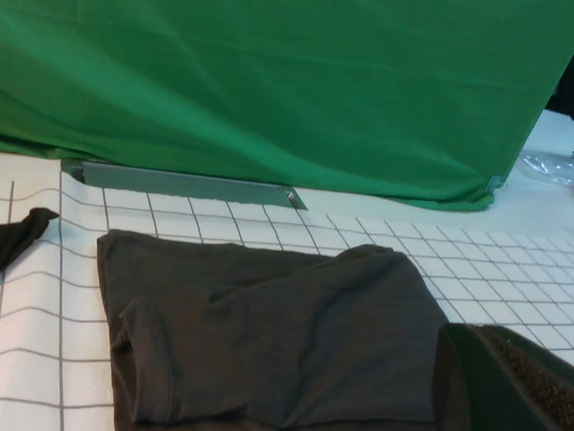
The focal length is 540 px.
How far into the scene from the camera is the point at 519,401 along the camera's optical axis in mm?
89

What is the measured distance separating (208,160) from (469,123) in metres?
0.386

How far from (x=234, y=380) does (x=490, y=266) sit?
49.0cm

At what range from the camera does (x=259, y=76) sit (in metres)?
0.641

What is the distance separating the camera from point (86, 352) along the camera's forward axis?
0.410 m

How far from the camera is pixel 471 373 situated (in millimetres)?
96

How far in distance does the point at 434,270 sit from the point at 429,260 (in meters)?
0.020

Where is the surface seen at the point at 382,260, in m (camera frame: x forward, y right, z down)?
(0.570, 0.100, 0.047)

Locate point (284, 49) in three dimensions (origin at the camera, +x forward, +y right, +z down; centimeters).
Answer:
(63.2, -0.3, -19.3)

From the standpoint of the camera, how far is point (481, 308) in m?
0.652

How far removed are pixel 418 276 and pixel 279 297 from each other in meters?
0.185

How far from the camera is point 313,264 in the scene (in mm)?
595

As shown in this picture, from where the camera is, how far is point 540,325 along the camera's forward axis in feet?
2.176

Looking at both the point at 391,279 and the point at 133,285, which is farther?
the point at 391,279

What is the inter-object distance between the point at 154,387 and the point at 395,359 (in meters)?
0.215

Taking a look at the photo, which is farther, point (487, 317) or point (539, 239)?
point (539, 239)

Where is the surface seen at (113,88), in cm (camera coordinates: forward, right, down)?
(59.3, -19.0, -13.9)

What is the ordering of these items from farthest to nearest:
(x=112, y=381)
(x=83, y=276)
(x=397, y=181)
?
(x=397, y=181), (x=83, y=276), (x=112, y=381)

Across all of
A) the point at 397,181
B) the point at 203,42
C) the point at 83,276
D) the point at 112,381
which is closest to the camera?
the point at 112,381

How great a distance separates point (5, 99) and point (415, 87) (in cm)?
49.7

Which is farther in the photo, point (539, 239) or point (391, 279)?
point (539, 239)

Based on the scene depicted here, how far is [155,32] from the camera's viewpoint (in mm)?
571

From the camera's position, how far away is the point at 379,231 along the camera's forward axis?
72.7cm
